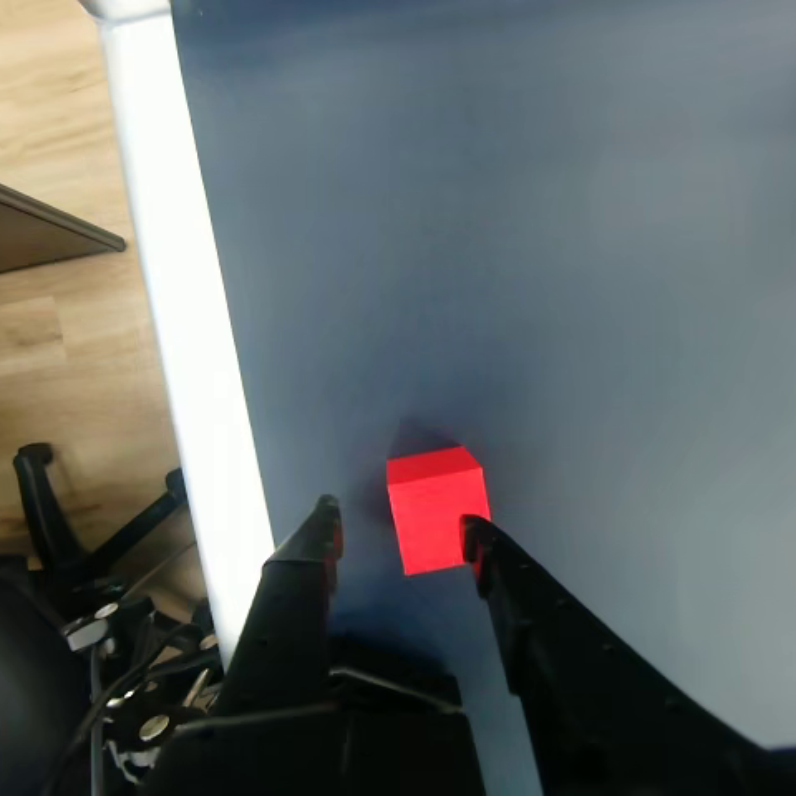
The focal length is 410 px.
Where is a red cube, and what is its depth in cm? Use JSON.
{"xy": [435, 488], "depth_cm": 15.3}
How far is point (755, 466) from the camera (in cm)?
19.2
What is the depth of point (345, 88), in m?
0.188
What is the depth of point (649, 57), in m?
0.181
